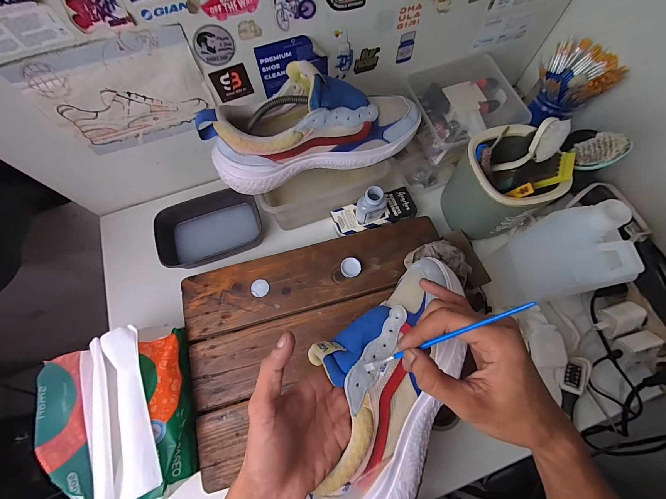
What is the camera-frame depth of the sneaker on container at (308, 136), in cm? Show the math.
Edge pixels: (212, 161), (417, 108)
Real size across the line of sight ≈ 28.1 cm
Size in the image = √((417 - 212)² + (161 - 108)²) = 212 px
Focal length ≈ 290 px
Distance from the camera = focal length · real size / size in the image = 290 · 28.1 / 212 = 38.4 cm
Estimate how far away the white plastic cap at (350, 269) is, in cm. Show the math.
Edge pixels: (340, 267), (361, 267)
Real size across the line of sight ≈ 3.3 cm
Size in the image = 361 - 340 = 21 px
Distance from the camera = focal length · real size / size in the image = 290 · 3.3 / 21 = 45.6 cm
